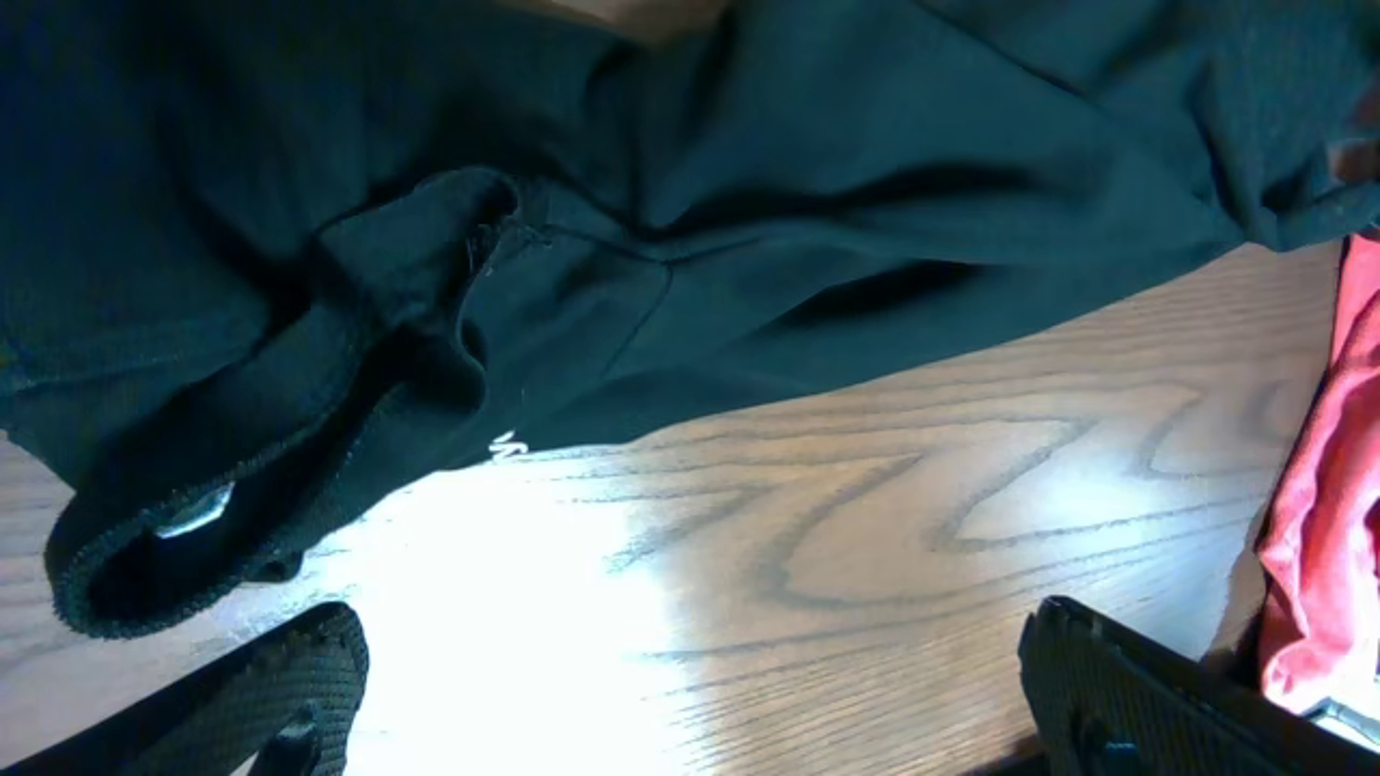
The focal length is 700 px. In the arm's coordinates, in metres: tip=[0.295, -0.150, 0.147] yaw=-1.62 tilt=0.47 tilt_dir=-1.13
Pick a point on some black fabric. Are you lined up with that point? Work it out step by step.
Black fabric: pixel (410, 229)
Going straight down, the gripper lands at: (515, 409)
Gap right in the image ≈ -0.026 m
Gap up in the image ≈ 0.053 m
Image right, in the arm's axes = (cos(yaw), sin(yaw)) = (cos(-1.62), sin(-1.62)) = (-0.049, -0.999)
Image up, in the arm's axes = (-sin(yaw), cos(yaw)) = (0.999, -0.049)
Move = gap right · image right + gap up · image up = -0.026 · (-0.049, -0.999) + 0.053 · (0.999, -0.049) = (0.054, 0.023) m
New position = tip + move = (0.295, -0.150) + (0.054, 0.023) = (0.349, -0.127) m
Distance to move = √(0.054² + 0.023²) = 0.059 m
Lined up (within 0.02 m)? 0.059 ≥ 0.02, so no
